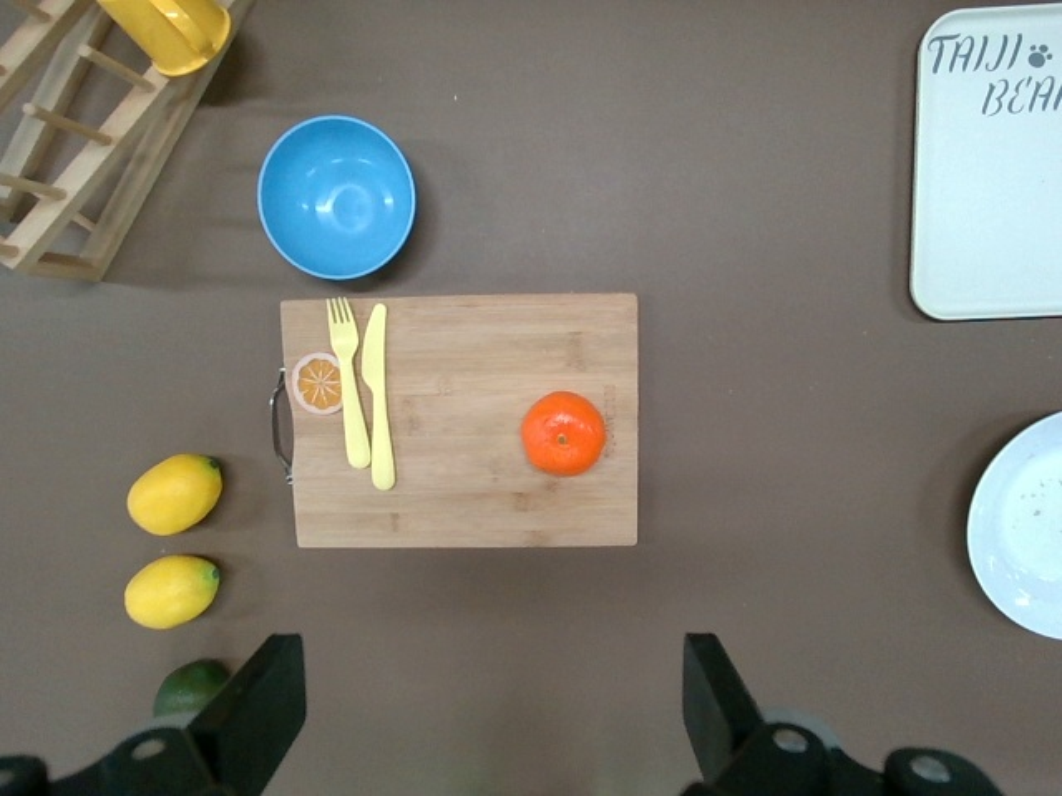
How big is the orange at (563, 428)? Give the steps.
True size ≈ 7.1 cm
Edges: (563, 392), (563, 475)
Size in the image = 475 - 392 = 83 px
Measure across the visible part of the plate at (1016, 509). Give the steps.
True size ≈ 17.7 cm
Edges: (1014, 438), (1014, 621)
Size in the image = 621 - 438 = 183 px
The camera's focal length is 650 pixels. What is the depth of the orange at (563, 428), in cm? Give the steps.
Depth = focal length × true size / size in the image = 650 × 7.1 / 83 = 55.6 cm
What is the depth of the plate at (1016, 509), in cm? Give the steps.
Depth = focal length × true size / size in the image = 650 × 17.7 / 183 = 62.9 cm
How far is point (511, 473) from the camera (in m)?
0.607
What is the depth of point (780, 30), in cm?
55.9
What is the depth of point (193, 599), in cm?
59.2
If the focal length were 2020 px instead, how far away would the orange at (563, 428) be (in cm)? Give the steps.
Depth = focal length × true size / size in the image = 2020 × 7.1 / 83 = 172.8 cm
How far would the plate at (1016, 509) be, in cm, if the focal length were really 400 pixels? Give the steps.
Depth = focal length × true size / size in the image = 400 × 17.7 / 183 = 38.7 cm
